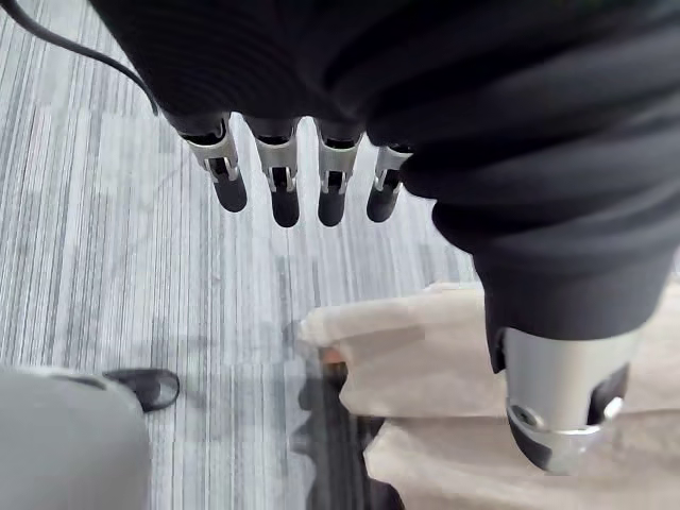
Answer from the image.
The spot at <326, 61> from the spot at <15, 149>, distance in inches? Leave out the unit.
31.6
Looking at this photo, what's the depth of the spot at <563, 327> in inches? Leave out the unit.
2.5
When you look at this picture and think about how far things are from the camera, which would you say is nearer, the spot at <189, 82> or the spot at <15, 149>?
spot at <189, 82>
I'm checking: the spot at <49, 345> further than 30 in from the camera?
no
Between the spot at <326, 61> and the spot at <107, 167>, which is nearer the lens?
spot at <326, 61>
